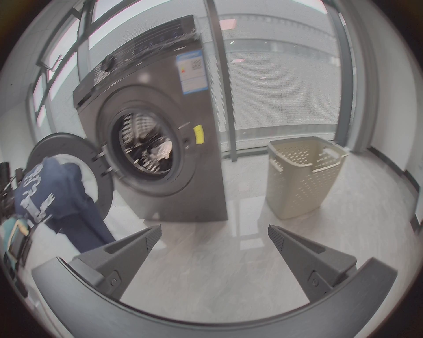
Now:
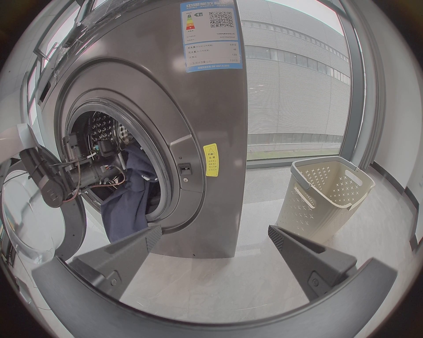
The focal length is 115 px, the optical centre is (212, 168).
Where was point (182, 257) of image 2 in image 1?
[188, 223]
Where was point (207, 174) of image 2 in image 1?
[197, 142]
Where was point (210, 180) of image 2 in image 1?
[199, 146]
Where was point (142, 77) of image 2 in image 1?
[162, 96]
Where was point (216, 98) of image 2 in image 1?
[197, 104]
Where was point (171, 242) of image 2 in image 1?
[179, 203]
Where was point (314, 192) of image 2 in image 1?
[279, 158]
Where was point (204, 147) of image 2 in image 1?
[194, 127]
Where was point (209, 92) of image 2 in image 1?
[194, 102]
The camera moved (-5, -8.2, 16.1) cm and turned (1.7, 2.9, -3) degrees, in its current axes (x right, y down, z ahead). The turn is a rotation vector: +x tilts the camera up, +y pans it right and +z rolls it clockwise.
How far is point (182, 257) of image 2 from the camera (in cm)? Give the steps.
Match in image 1: (188, 223)
Lens distortion: too large to triangulate
Depth by eye ≈ 43.6 cm
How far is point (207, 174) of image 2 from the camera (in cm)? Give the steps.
Match in image 1: (197, 142)
Lens distortion: small
With the camera's turn undone = (197, 142) rotated by (-1.7, -2.9, 3) degrees = (192, 144)
Shift in y = 144 - 174 = -30 px
Pixels from centre = 144 - 168 = -24 px
Depth = (focal length * move down - pixels from centre * move ahead) / shift = (115 * (-8.2) - (-24) * 16.1) / (-30) = (-943 - (-386.4)) / (-30) = -556.6 / (-30) = 18.6 cm
